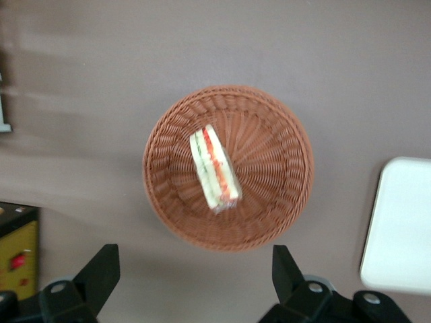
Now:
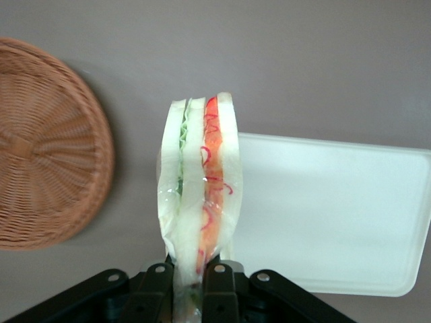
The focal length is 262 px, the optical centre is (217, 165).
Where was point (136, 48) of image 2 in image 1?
[322, 86]
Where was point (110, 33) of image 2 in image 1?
[302, 75]
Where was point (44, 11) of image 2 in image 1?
[251, 58]
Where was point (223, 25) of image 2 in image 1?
[397, 67]
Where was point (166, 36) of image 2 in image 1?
[347, 77]
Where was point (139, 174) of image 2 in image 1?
[312, 190]
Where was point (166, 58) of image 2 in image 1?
[346, 95]
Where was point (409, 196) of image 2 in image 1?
out of view
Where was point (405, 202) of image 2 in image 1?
out of view
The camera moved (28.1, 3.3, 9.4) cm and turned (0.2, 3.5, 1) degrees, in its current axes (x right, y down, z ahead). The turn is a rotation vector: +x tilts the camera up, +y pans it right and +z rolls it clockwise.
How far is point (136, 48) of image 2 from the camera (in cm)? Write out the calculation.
Match in image 1: (322, 86)
Lens distortion: small
With the camera's turn undone = (322, 86) rotated by (-0.2, -3.5, -1) degrees = (302, 87)
Disparity in x = 302 − 136 = 166 px
Pixels from centre = 302 − 217 = 85 px
Depth = (focal length × move right − pixels from centre × move ahead) / disparity = (262 × 28.1 − 85 × 9.4) / 166 = (7362.2 − 799) / 166 = 6563.2 / 166 = 39.5 cm
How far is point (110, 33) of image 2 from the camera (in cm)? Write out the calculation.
Match in image 1: (302, 75)
Lens distortion: small
With the camera's turn undone = (302, 75) rotated by (-0.2, -3.5, -1) degrees = (283, 76)
Disparity in x = 283 − 110 = 173 px
Pixels from centre = 283 − 217 = 66 px
Depth = (focal length × move right − pixels from centre × move ahead) / disparity = (262 × 28.1 − 66 × 9.4) / 173 = (7362.2 − 620.4) / 173 = 6741.8 / 173 = 39.0 cm
